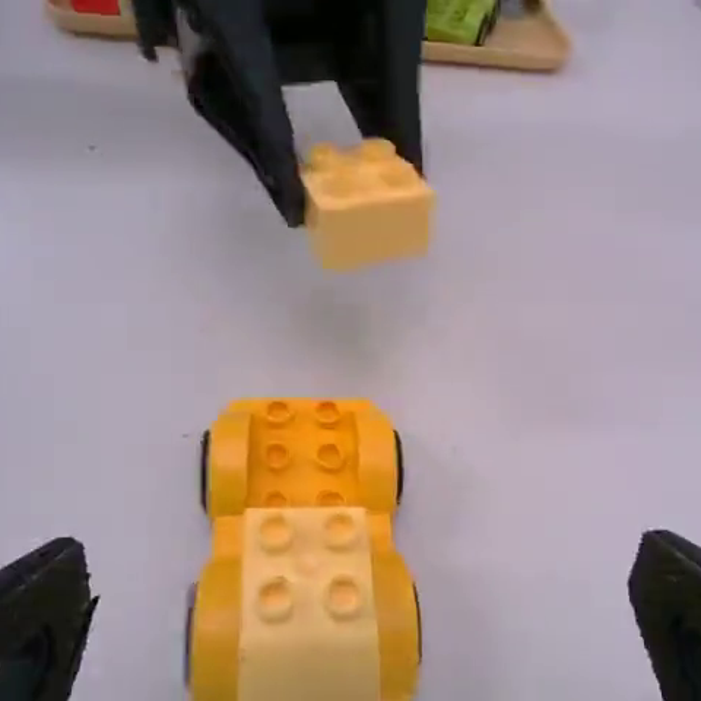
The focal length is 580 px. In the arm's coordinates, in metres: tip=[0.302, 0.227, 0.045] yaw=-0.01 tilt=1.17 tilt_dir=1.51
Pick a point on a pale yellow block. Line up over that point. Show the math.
Pale yellow block: pixel (307, 643)
Going straight down, the gripper lands at: (338, 645)
Error right in the picture ~ -0.007 m
Error up in the picture ~ 0.001 m
Picture right, in the arm's axes = (cos(yaw), sin(yaw)) = (cos(-0.01), sin(-0.01)) = (1.000, -0.010)
Picture up, in the arm's axes = (-sin(yaw), cos(yaw)) = (0.010, 1.000)
Move = error right * picture right + error up * picture up = -0.007 * (1.000, -0.010) + 0.001 * (0.010, 1.000) = (-0.007, 0.001) m
New position = tip + move = (0.302, 0.227) + (-0.007, 0.001) = (0.295, 0.228) m
Length of the move = sqrt((-0.007)**2 + 0.001**2) = 0.007 m
Lined up already (within 0.02 m)? 0.007 < 0.02, so yes
